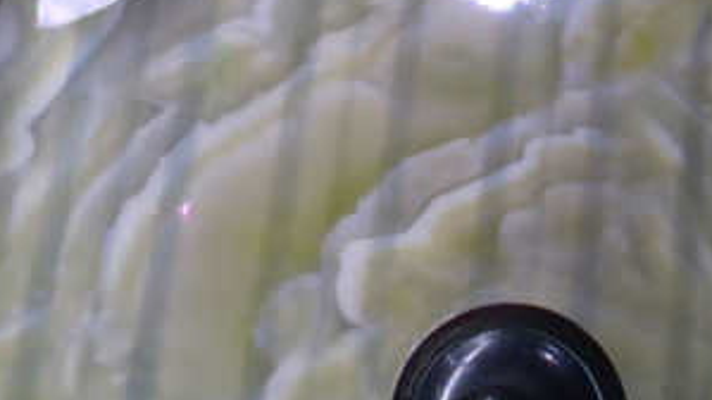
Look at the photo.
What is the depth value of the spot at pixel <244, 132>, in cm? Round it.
Its depth is about 42 centimetres.
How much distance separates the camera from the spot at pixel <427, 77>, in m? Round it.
Somewhere near 0.42 metres.
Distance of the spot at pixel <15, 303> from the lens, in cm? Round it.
41 centimetres.
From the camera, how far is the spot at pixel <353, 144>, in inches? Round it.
Estimated at 17 inches.
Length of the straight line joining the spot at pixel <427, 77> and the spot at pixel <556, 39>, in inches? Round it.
~2 inches
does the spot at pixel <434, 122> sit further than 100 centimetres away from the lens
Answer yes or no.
no
